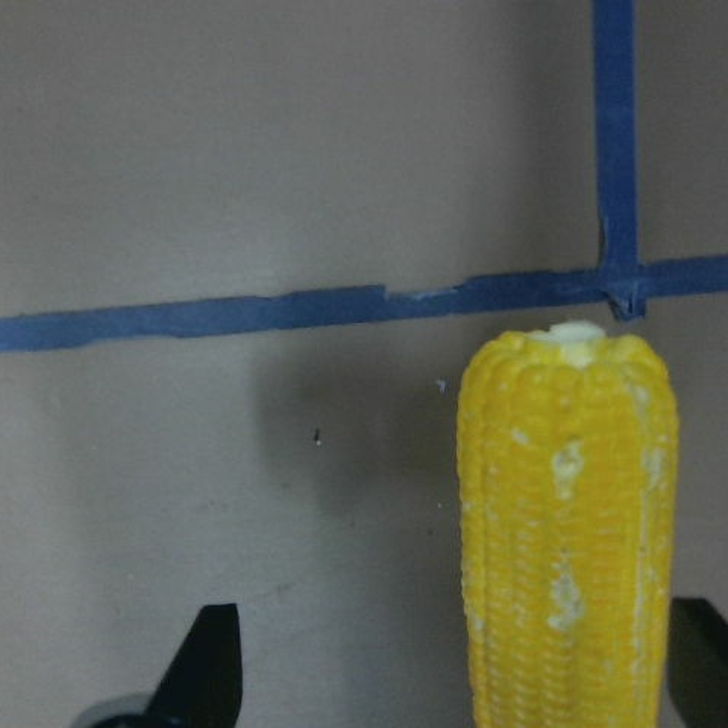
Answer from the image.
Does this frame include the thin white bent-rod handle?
No

